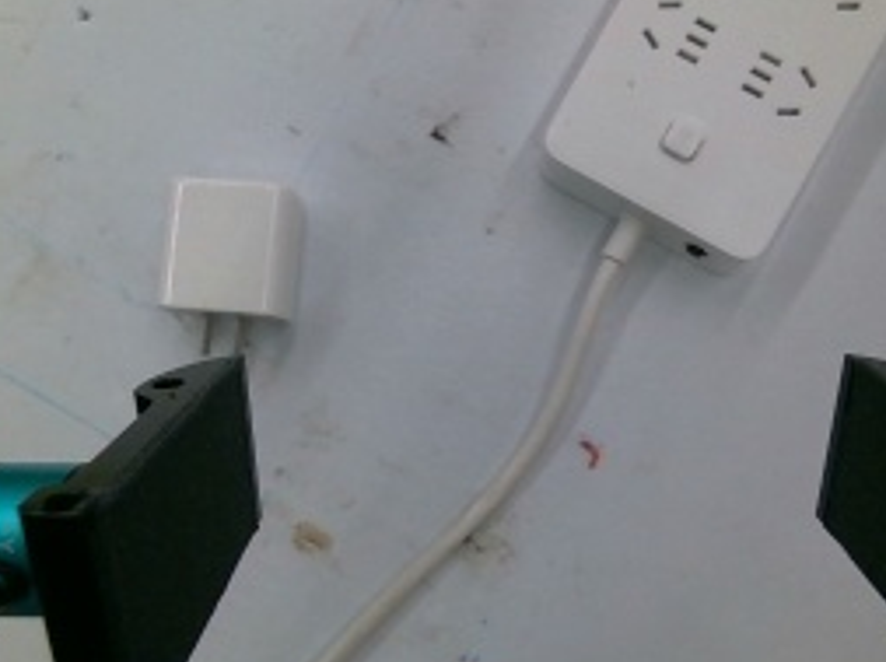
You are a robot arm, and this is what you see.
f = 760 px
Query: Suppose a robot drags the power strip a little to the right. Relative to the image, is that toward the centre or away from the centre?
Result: Away from the centre.
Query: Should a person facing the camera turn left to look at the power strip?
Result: Yes.
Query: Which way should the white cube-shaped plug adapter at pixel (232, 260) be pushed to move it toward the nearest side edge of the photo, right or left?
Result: Left.
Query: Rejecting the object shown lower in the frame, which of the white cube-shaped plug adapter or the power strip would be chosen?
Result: The power strip.
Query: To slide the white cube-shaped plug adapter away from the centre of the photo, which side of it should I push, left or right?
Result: Right.
